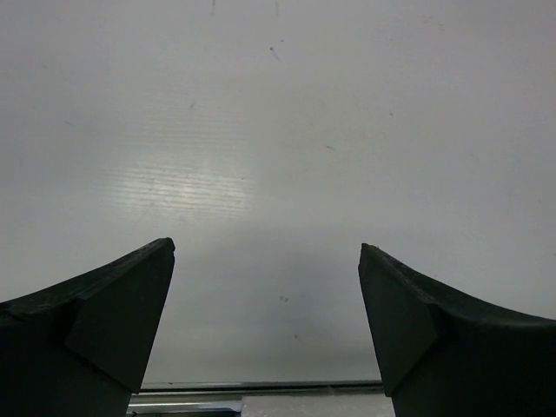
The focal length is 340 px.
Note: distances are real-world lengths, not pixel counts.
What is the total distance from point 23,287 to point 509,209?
0.50 meters

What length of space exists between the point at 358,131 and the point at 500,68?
0.601ft

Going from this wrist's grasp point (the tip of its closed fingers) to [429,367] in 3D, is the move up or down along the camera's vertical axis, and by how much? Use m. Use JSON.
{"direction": "down", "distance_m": 0.020}

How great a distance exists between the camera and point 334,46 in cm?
35.2

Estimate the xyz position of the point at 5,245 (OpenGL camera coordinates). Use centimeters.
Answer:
(-25.1, -3.1, -31.0)

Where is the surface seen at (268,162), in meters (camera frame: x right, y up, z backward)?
(-0.010, 0.050, -0.342)

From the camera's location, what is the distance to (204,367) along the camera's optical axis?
0.33m

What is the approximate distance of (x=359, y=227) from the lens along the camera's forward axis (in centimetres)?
35.2

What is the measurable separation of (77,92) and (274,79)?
18.9 cm

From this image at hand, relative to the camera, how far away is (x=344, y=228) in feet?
1.15

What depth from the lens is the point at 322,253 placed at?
0.35 meters

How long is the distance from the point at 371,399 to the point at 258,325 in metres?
0.14

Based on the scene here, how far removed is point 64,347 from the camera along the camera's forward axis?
76mm

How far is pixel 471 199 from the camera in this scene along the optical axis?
1.208 ft

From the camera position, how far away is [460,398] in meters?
0.07

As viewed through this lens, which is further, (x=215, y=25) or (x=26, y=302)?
(x=215, y=25)

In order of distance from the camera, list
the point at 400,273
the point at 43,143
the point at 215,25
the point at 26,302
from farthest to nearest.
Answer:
the point at 215,25
the point at 43,143
the point at 400,273
the point at 26,302

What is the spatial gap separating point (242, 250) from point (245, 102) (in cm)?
14.7

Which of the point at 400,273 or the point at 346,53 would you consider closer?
the point at 400,273

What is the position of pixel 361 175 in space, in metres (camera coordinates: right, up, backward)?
(0.087, 0.037, -0.353)

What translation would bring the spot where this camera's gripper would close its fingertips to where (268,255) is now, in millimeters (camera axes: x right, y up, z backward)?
(-3, -27, -191)

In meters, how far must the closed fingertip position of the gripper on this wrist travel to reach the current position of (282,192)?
0.20

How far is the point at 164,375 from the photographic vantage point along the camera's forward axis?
1.071 feet

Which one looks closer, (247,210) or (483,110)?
(247,210)

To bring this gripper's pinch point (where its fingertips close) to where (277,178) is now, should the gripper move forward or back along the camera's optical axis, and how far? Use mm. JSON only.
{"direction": "forward", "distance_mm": 193}

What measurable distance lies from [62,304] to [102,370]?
2.6 centimetres

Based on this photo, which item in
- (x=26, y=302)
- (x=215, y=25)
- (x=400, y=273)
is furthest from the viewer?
(x=215, y=25)
